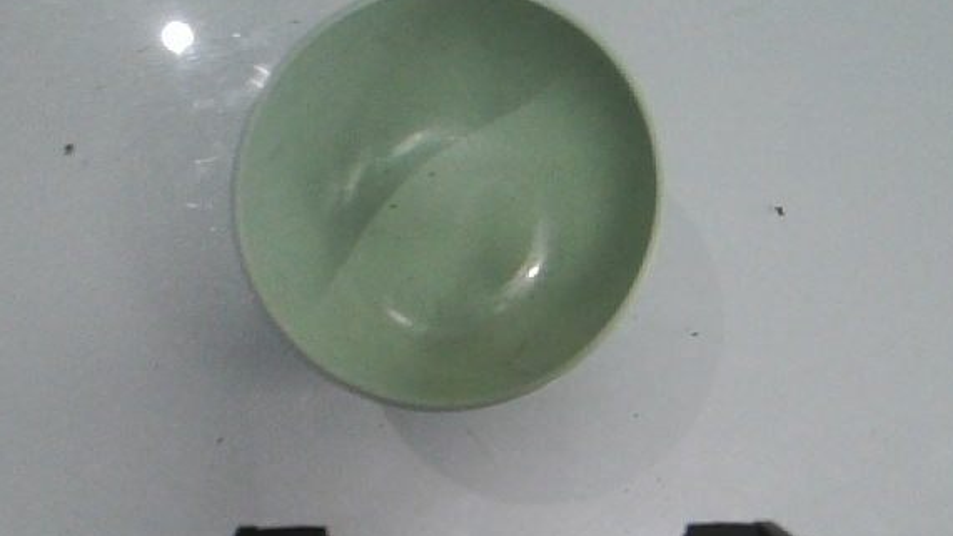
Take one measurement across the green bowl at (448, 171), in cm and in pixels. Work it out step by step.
True size ≈ 13.5 cm
Opposite edges: (236, 197), (656, 197)
Size in pixels = 656 − 236 = 420 px
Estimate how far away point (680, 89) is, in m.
0.32
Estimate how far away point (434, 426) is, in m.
0.31
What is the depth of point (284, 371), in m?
0.32
